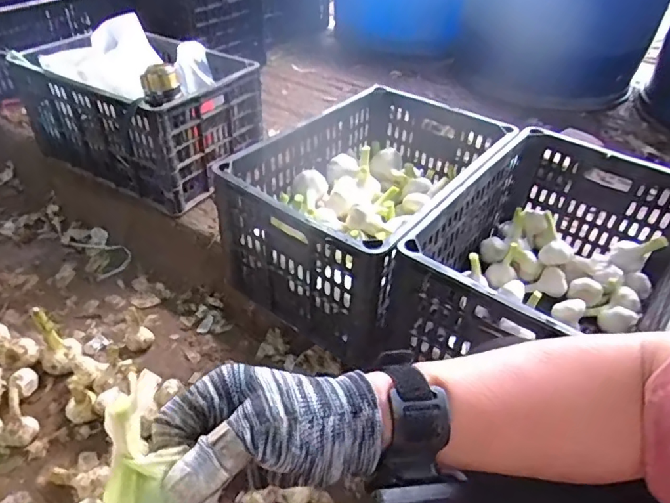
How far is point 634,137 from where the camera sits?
4.097 feet

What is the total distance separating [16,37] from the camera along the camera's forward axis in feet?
4.714

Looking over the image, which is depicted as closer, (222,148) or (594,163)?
(594,163)

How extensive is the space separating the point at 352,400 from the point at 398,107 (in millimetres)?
759

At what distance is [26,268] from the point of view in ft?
3.358

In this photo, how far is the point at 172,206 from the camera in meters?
0.972

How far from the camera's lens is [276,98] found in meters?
1.443

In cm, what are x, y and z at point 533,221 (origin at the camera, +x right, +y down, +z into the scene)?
(33.5, -5.0, 85.2)

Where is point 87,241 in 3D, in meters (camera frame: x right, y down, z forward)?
(-0.540, -0.021, 1.092)

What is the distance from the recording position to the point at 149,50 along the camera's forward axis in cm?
107.7

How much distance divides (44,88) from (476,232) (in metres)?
0.884

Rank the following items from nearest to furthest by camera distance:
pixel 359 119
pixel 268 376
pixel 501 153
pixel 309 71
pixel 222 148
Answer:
pixel 268 376
pixel 501 153
pixel 359 119
pixel 222 148
pixel 309 71

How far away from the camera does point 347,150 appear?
94.6cm

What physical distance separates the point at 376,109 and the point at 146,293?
1.854 ft

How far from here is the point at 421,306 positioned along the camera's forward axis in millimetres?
649

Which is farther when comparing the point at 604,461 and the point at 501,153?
the point at 501,153

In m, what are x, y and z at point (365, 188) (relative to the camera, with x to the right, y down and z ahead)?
(0.054, -0.113, 0.903)

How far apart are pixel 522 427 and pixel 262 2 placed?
1565mm

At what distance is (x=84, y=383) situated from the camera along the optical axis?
75.8cm

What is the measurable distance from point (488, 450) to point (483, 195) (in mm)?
530

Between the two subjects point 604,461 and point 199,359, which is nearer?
point 604,461

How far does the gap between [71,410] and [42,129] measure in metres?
0.666

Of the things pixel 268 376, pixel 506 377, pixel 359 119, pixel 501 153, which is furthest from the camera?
pixel 359 119
